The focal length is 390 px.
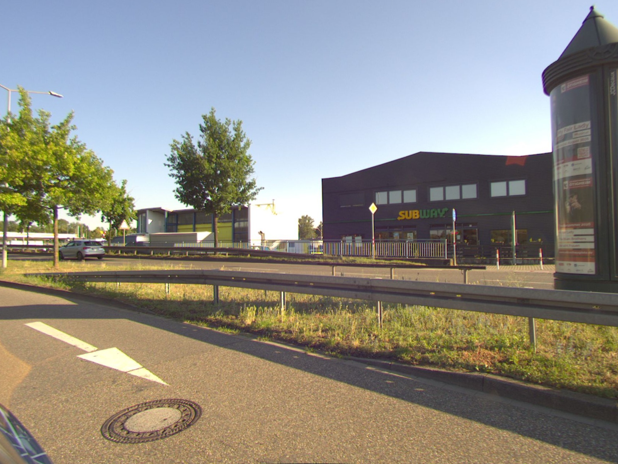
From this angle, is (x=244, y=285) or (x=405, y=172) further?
(x=405, y=172)

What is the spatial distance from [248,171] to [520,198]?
19246 mm

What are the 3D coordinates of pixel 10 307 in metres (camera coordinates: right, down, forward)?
(-7.01, 1.72, 9.12)

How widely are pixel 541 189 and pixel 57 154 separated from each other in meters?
28.5

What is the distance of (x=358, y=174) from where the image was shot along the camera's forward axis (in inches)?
1299

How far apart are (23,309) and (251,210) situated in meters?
35.6

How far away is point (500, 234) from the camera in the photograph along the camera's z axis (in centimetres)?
3337

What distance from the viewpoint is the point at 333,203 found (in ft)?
112

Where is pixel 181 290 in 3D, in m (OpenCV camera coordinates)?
(-3.47, 1.56, 10.49)

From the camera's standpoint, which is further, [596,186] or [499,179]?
[499,179]

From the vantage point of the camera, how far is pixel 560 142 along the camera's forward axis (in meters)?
7.14

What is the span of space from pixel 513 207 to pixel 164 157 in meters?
24.4

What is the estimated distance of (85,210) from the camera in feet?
61.8

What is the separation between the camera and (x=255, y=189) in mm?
27326

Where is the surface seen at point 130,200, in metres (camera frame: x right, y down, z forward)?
(-15.08, -2.61, 32.69)

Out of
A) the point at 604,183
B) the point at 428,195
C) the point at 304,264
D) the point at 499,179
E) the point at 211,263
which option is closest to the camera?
the point at 604,183

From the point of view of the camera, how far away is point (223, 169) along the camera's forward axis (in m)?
25.6

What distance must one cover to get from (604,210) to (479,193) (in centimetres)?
2322

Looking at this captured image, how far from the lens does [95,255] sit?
90.2 ft

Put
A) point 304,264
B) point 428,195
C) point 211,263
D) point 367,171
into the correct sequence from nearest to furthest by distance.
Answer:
1. point 304,264
2. point 211,263
3. point 428,195
4. point 367,171

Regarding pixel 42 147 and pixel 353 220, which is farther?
pixel 353 220

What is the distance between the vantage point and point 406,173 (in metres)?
31.0

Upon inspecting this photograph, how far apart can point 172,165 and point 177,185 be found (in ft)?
4.40
